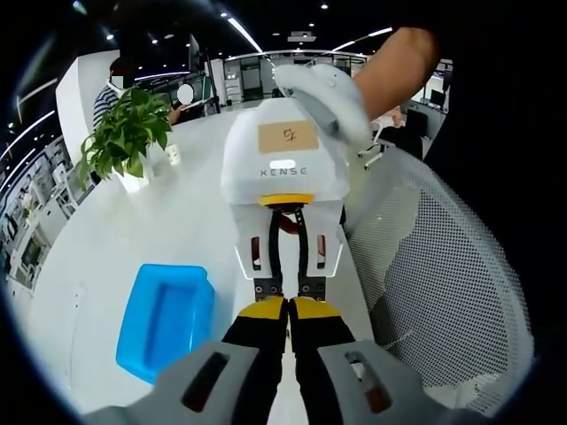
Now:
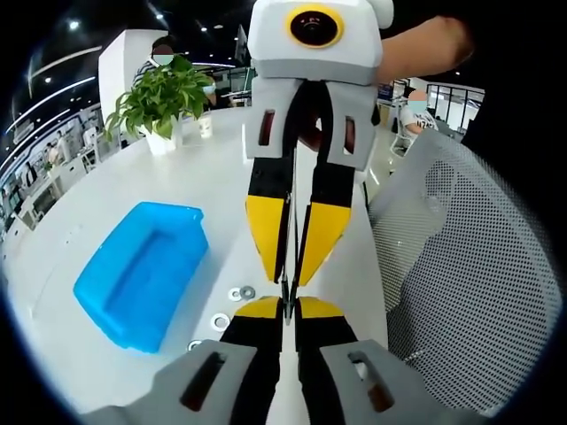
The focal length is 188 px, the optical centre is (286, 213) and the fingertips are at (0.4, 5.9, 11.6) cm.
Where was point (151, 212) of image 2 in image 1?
[157, 273]
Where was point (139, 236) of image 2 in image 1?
[152, 297]
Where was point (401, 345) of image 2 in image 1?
[385, 334]
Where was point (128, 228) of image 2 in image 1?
[140, 293]
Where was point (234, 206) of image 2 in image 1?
[225, 245]
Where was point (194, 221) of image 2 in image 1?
[200, 278]
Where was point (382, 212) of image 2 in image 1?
[356, 225]
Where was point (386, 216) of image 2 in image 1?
[361, 226]
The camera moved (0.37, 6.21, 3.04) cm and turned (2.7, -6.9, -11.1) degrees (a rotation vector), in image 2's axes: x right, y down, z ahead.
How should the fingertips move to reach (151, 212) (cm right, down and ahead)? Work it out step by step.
In image 1: (157, 273)
Lens distortion: too large to triangulate
Estimated depth ≈ 21.1 cm
Right of the camera ≈ -18.7 cm
Down from the camera ≈ -0.2 cm
Offset = (right, down, depth) − fingertips = (-18.7, -0.2, 21.1) − (0.4, 5.9, 11.6) = (-19.1, -6.1, 9.5) cm
Between the fingers? no
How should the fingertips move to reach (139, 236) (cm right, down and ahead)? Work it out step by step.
In image 1: (152, 297)
Lens distortion: too large to triangulate
Estimated depth ≈ 20.2 cm
Right of the camera ≈ -20.7 cm
Down from the camera ≈ 3.3 cm
Offset = (right, down, depth) − fingertips = (-20.7, 3.3, 20.2) − (0.4, 5.9, 11.6) = (-21.1, -2.6, 8.6) cm
Between the fingers? no
